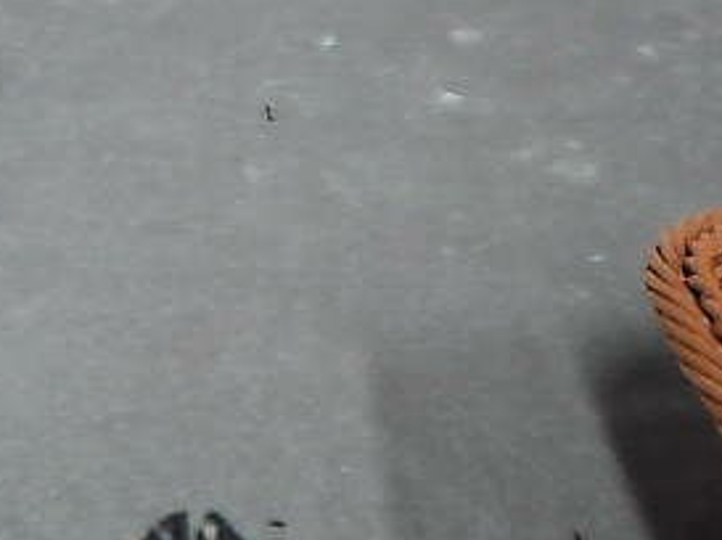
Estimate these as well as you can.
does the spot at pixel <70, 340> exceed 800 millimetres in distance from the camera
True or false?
False
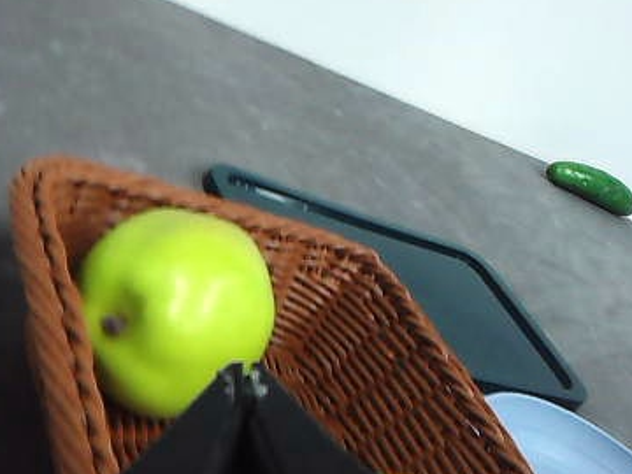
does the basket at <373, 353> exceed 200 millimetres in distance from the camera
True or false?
True
